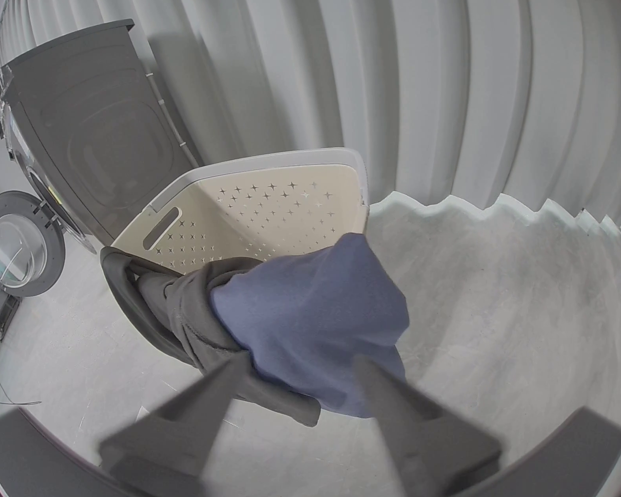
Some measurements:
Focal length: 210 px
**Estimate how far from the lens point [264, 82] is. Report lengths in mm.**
545 millimeters

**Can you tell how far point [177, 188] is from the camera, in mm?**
367 millimeters

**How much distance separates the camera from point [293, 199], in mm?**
379 millimeters

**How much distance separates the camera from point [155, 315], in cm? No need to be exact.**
22 centimeters

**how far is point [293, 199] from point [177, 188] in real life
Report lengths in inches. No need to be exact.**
10 inches

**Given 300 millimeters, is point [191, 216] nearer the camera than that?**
no

